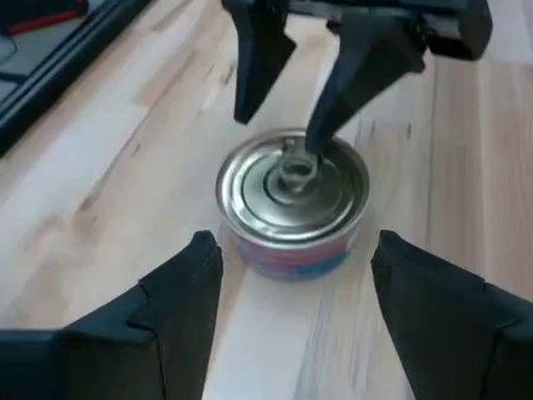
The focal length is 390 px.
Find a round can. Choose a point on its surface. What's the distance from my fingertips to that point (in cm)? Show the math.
Where the fingertips would meet: at (296, 254), depth: about 11.0 cm
Round can: at (293, 193), depth: about 21.2 cm
Forward = object depth - fingertip depth = 21.2 - 11.0 = 10.2 cm
Right of the fingertips: about 0.8 cm
Down from the fingertips: about -1.5 cm
Total distance = sqrt(forward^2 + right^2 + down^2) = sqrt(10.2^2 + 0.8^2 + (-1.5)^2) = 10.3 cm
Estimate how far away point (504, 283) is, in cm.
21.4
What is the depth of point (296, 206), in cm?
20.6
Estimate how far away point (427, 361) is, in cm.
7.7
